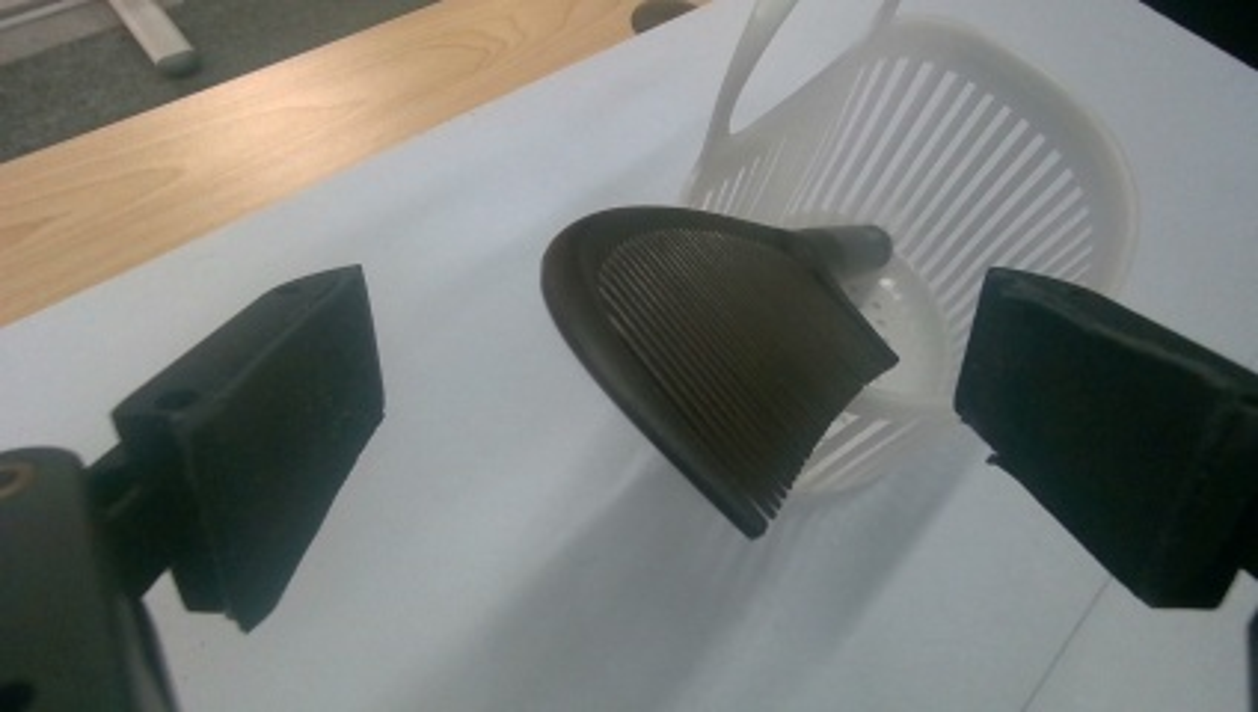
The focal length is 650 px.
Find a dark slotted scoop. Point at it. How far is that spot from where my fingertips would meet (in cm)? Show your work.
Where the fingertips would meet: pixel (657, 328), depth ≈ 10.8 cm
Dark slotted scoop: pixel (713, 357), depth ≈ 9.3 cm
Forward = object depth - fingertip depth = 9.3 - 10.8 = -1.5 cm
Right of the fingertips ≈ 0.7 cm
Down from the fingertips ≈ 0.5 cm
Total distance = √(forward² + right² + down²) = √((-1.5)² + 0.7² + 0.5²) = 1.7 cm
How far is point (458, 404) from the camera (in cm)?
21.7
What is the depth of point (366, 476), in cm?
20.2
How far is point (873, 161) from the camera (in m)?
0.234
